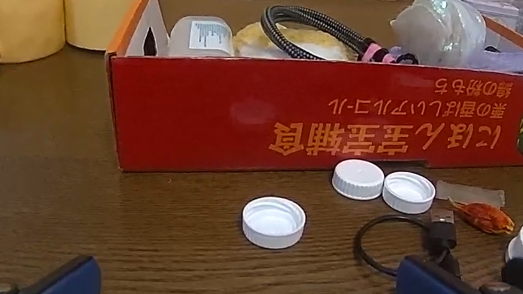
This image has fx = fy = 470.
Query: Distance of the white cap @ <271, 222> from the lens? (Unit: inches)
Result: 8.5
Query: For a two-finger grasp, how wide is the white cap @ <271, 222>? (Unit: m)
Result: 0.030
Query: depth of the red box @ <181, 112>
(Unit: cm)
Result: 24.4
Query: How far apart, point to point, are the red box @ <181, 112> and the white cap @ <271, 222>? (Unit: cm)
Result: 7.6
